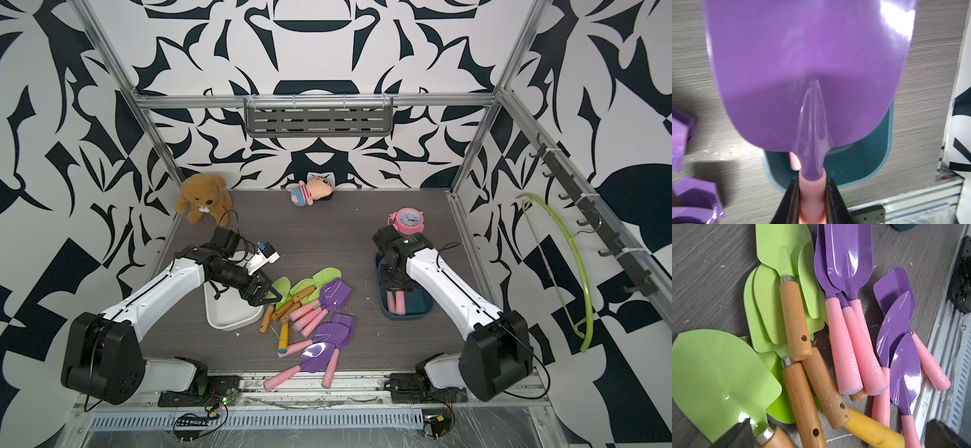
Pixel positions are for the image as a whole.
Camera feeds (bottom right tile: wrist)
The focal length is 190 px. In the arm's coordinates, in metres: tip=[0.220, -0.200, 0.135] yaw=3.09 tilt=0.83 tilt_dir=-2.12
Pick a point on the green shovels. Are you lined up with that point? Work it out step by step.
Green shovels: at (718, 374)
Where the gripper would land if it went straight down: (785, 405)
Offset right in the image ≈ -0.059 m
Offset up in the image ≈ 0.027 m
Image right, in the arm's axes = (cos(yaw), sin(yaw)) = (cos(3.09), sin(3.09)) = (-0.999, 0.052)
Image up, in the arm's axes = (-sin(yaw), cos(yaw)) = (-0.052, -0.999)
Move = offset right × image right + offset up × image up = -0.059 × (-0.999, 0.052) + 0.027 × (-0.052, -0.999) = (0.058, -0.030) m
New position = tip + move = (0.220, -0.200) + (0.058, -0.030) = (0.278, -0.230) m
Distance to move = √(0.058² + (-0.030)²) = 0.065 m
Lined up (within 0.02 m)? 0.065 ≥ 0.02, so no
